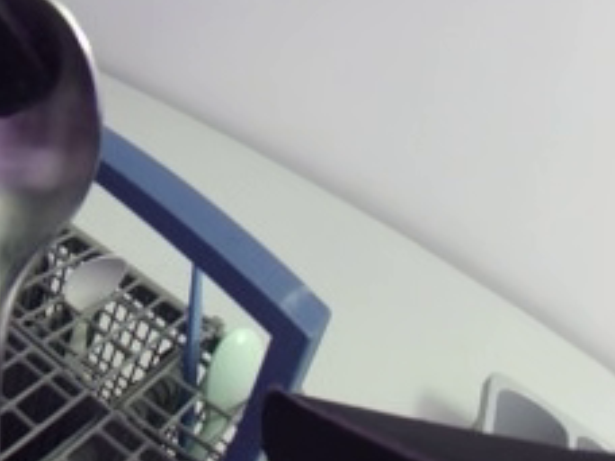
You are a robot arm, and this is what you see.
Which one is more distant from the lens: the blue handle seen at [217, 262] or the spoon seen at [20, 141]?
The blue handle is further away.
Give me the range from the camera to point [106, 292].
Point [106, 292] sits about 25.4 centimetres away.
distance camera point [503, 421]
The depth is 45.9 centimetres.
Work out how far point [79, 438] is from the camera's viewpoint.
Point [79, 438] sits about 19.3 centimetres away.
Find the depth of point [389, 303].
Somewhere near 58.7 centimetres.
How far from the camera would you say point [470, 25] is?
Looks like 62.4 centimetres.
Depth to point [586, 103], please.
Maybe 61.6 centimetres.
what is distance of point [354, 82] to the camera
68.7 centimetres.
